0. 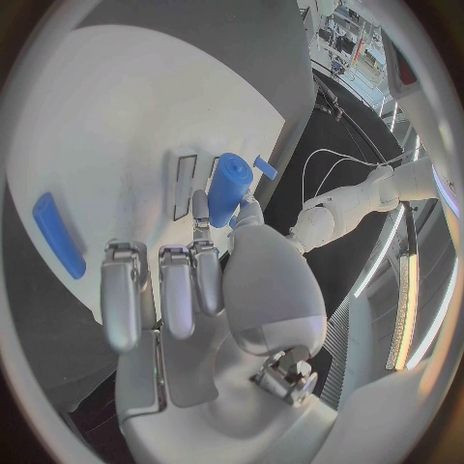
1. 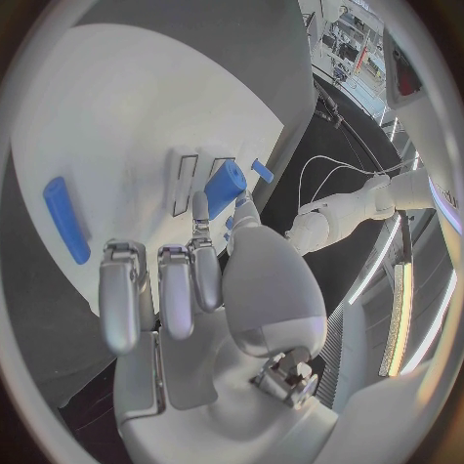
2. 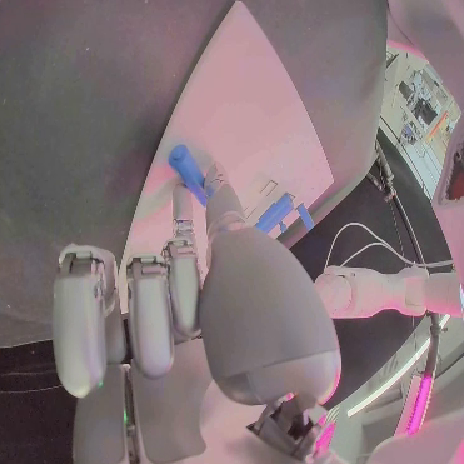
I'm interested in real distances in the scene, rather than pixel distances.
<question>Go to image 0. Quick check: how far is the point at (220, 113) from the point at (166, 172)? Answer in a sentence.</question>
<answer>A straight line from the point at (220, 113) to the point at (166, 172) would be 6.9 cm long.</answer>
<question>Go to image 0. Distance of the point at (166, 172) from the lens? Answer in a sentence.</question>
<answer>The camera is separated from the point at (166, 172) by 10.1 cm.</answer>
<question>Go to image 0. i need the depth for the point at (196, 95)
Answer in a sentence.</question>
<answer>Looking through the camera, the point at (196, 95) is about 7.9 cm away.</answer>
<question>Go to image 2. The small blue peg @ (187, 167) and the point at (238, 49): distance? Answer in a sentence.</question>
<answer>The small blue peg @ (187, 167) and the point at (238, 49) sit about 7.0 cm from each other.</answer>
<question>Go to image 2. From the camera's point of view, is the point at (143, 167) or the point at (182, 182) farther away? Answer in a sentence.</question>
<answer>As for the point at (182, 182) and the point at (143, 167), the farther away is the point at (182, 182).</answer>
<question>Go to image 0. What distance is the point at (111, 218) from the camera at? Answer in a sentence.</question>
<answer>The point at (111, 218) lies at roughly 7.6 cm from the camera.</answer>
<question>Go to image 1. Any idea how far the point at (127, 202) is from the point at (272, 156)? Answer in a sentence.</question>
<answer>The point at (272, 156) lies at a distance from the point at (127, 202) of about 35.3 cm.</answer>
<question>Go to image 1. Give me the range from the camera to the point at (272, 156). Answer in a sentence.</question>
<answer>The point at (272, 156) lies at roughly 33.7 cm from the camera.</answer>
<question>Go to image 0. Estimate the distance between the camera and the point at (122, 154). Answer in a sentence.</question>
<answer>The distance from the camera to the point at (122, 154) comes out to 6.2 cm.</answer>
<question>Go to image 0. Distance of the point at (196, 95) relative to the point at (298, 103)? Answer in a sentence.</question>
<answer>In the real scene, the point at (298, 103) and the point at (196, 95) are separated by 33.8 cm, point to point.</answer>
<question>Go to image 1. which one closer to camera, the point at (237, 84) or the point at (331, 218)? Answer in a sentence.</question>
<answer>For the point at (237, 84) versus the point at (331, 218), closer to the camera is the point at (237, 84).</answer>
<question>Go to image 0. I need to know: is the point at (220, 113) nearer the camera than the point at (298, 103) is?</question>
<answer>Yes</answer>
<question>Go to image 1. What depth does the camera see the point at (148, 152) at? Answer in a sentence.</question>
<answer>The distance from the camera to the point at (148, 152) is 8.0 cm.</answer>
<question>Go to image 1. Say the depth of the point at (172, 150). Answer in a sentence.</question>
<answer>The range from the camera to the point at (172, 150) is 9.6 cm.</answer>
